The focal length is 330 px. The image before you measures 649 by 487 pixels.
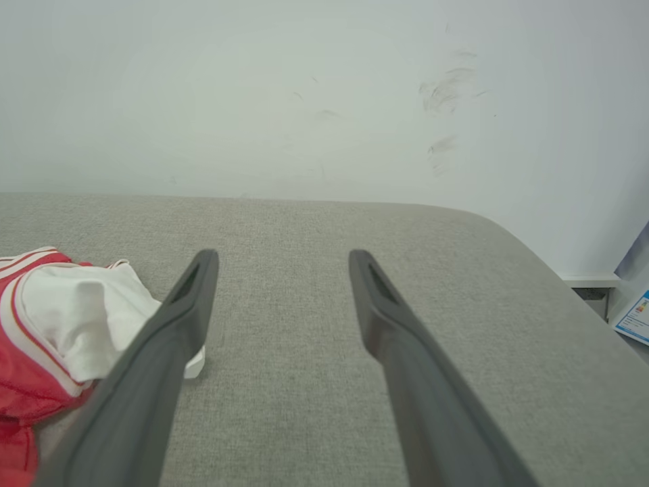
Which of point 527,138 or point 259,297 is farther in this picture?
point 527,138

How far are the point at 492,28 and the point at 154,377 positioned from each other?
0.634m

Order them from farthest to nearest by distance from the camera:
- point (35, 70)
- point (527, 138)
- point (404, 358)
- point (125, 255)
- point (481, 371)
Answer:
point (527, 138) → point (35, 70) → point (125, 255) → point (481, 371) → point (404, 358)

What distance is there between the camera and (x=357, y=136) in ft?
1.876

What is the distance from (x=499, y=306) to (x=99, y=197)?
17.54 inches

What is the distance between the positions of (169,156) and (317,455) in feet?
1.734

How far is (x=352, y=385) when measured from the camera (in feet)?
0.681

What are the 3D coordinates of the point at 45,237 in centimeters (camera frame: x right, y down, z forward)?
(-26.6, -0.5, 27.9)

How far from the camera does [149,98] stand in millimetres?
490

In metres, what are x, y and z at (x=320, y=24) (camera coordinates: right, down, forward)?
(-0.005, -0.319, 0.475)

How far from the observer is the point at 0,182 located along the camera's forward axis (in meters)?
0.522

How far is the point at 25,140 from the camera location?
0.491 meters

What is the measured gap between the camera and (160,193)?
1.894 feet

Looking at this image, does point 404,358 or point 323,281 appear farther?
point 323,281

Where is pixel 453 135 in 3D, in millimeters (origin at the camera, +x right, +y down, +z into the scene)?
(221, -186, 594)

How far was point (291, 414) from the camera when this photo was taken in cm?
18.6

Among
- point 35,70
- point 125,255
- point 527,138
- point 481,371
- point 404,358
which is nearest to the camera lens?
point 404,358

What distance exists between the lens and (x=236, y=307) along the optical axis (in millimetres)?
241

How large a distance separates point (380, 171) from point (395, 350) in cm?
56.3

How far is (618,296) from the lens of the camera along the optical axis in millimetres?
795

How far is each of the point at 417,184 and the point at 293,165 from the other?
0.233 metres

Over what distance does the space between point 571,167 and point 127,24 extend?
79.8 centimetres

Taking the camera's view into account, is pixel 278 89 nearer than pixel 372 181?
Yes
